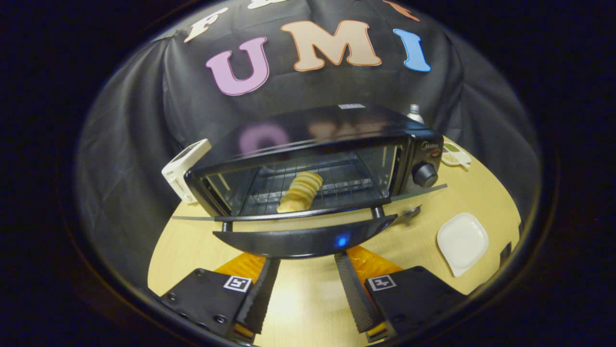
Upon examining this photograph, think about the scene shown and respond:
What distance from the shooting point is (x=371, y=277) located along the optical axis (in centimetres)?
7.1

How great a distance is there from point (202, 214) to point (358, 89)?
0.741 meters

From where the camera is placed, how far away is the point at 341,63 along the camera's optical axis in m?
0.438

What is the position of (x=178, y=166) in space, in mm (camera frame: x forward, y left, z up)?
(308, 357, 42)

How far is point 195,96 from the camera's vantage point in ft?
1.612

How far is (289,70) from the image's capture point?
0.465 metres

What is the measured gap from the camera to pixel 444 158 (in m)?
0.380

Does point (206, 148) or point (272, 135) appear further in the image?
point (206, 148)

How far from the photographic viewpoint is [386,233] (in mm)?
248

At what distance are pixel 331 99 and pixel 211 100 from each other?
21.56 inches

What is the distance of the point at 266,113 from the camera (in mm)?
604

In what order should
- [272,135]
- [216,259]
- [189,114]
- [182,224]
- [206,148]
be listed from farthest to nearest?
[189,114], [206,148], [182,224], [216,259], [272,135]

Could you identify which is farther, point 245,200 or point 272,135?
point 245,200

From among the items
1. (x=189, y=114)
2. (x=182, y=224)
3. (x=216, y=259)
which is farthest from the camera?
(x=189, y=114)

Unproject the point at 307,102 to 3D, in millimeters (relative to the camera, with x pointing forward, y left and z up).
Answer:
(572, 18, 359)

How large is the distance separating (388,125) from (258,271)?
0.209 meters

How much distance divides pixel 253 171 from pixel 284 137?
172 millimetres

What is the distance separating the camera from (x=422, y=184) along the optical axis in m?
0.167

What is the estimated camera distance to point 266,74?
0.474m

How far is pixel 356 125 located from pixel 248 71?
59.8 cm

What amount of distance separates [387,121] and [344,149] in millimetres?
92

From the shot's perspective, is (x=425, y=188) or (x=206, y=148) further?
(x=206, y=148)

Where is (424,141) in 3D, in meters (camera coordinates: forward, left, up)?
(0.138, -0.126, 0.048)
